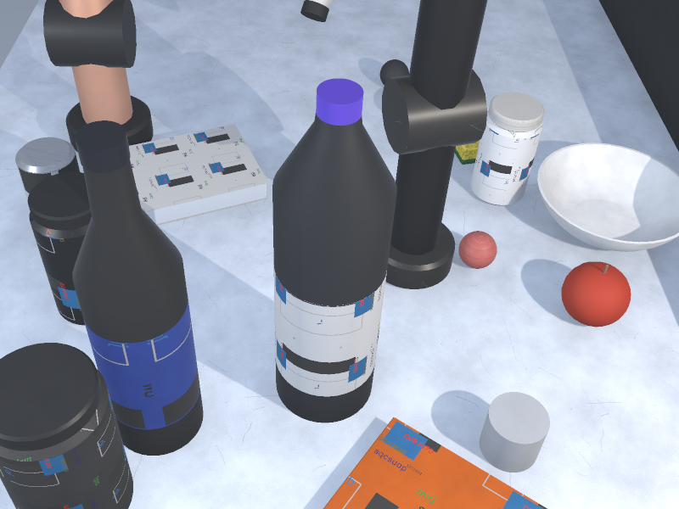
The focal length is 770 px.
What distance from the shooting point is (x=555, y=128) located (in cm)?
101.5

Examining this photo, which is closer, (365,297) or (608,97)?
(365,297)

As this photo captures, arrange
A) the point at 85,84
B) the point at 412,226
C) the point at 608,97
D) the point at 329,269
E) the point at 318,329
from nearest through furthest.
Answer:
the point at 329,269 → the point at 318,329 → the point at 412,226 → the point at 85,84 → the point at 608,97

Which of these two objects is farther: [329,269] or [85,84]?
[85,84]

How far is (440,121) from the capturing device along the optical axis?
0.66m

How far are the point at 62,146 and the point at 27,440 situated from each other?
0.33 meters

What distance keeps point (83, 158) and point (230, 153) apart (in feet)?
1.47

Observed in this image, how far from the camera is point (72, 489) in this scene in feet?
1.75

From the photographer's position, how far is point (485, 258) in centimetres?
79.9

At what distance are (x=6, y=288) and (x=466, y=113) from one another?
0.48 meters

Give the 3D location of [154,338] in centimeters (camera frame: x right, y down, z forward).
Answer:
(-13.1, 6.0, 54.8)

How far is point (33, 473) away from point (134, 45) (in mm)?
539

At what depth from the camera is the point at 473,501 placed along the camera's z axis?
616mm

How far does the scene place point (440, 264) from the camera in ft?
2.56

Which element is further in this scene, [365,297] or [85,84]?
[85,84]

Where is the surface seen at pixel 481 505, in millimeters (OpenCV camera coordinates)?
(113, 199, 615)

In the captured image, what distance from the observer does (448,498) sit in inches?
24.31

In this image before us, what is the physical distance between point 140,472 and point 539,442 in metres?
0.33

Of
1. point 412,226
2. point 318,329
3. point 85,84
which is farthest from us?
point 85,84

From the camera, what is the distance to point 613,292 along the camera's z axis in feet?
2.40

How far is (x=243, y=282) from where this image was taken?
2.606 ft

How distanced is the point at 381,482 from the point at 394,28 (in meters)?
0.77

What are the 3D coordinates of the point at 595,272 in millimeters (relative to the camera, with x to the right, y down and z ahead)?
(246, 18, 744)
